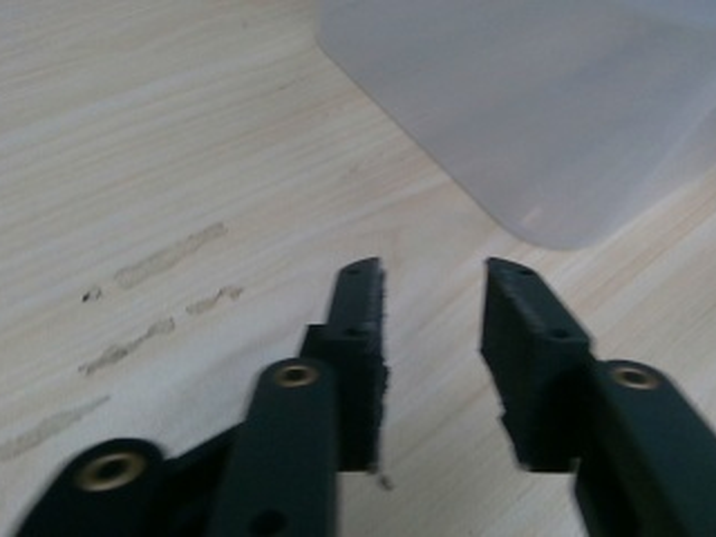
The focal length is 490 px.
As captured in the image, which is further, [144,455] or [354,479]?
[354,479]

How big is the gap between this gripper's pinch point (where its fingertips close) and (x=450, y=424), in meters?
0.048

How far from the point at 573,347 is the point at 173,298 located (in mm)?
128

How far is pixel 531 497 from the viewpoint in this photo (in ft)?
0.425

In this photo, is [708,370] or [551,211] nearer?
[708,370]

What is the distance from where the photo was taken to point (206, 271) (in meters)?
0.166

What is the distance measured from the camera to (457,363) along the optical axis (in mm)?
150

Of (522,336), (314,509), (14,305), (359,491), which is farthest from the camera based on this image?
(14,305)

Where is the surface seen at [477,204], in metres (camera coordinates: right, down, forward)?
(0.046, -0.024, 0.183)

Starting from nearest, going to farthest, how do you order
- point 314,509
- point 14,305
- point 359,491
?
point 314,509 < point 359,491 < point 14,305

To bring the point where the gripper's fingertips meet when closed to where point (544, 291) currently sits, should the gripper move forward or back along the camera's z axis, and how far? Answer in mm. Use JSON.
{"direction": "back", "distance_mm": 25}

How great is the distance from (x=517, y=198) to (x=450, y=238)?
0.109 ft

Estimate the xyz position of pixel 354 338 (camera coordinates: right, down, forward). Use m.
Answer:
(0.000, 0.011, 0.077)

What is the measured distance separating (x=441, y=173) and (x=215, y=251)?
9.0 centimetres

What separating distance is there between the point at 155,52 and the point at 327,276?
0.475 feet

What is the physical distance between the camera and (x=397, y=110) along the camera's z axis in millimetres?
208

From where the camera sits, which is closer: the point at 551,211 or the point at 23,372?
the point at 23,372

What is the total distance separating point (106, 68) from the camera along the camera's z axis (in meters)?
0.222

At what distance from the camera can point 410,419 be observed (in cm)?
14.1

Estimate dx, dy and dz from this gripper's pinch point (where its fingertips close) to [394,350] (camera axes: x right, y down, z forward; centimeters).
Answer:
(-0.6, 1.8, 3.9)

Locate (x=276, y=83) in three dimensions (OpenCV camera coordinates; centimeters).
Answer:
(-3.6, -8.2, 21.7)

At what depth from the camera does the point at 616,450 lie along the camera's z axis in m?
0.059

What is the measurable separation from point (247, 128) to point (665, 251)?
170 mm

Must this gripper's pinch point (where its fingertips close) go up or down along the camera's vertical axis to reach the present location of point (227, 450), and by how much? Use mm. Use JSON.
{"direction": "down", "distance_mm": 17}

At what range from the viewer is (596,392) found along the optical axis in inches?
2.64

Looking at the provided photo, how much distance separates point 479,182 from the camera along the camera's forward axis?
0.187 metres

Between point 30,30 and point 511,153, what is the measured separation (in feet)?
0.747
